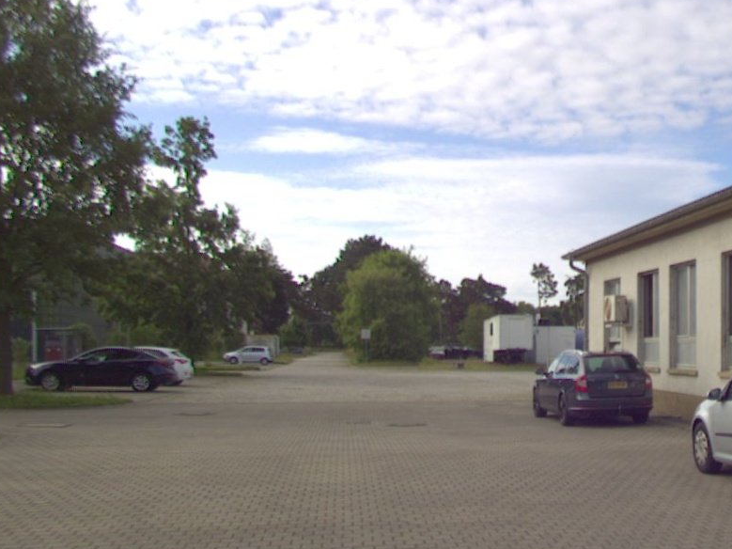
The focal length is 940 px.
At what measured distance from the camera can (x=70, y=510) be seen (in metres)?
9.44

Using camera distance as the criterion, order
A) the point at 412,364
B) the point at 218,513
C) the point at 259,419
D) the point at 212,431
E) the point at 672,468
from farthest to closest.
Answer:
the point at 412,364 > the point at 259,419 > the point at 212,431 > the point at 672,468 > the point at 218,513

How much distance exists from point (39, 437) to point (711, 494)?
12.6 metres

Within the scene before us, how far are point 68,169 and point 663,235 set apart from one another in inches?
564

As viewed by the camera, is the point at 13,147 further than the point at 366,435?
Yes

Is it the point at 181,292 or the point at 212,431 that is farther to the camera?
the point at 181,292

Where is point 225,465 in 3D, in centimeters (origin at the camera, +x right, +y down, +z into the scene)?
(-177, 244, 1268)

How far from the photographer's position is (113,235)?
913 inches

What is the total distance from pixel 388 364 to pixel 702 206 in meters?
64.2

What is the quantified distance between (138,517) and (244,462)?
397cm

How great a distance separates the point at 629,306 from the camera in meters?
22.8

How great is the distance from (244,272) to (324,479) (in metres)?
42.9

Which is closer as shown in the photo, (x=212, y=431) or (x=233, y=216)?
(x=212, y=431)

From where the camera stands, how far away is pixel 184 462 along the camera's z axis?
43.3 feet

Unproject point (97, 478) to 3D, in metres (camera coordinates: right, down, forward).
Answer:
(-3.11, 2.36, 11.74)

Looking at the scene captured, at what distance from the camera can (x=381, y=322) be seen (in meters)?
80.7

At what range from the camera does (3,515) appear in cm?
939

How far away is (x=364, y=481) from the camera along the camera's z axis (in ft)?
36.2

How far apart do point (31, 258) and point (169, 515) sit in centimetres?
1687

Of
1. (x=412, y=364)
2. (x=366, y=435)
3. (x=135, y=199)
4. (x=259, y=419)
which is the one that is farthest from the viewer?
(x=412, y=364)

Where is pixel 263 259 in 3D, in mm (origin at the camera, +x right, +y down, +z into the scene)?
(-5405, -691, 54424)

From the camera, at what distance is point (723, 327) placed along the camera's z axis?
16948 millimetres

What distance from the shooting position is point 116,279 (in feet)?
82.9
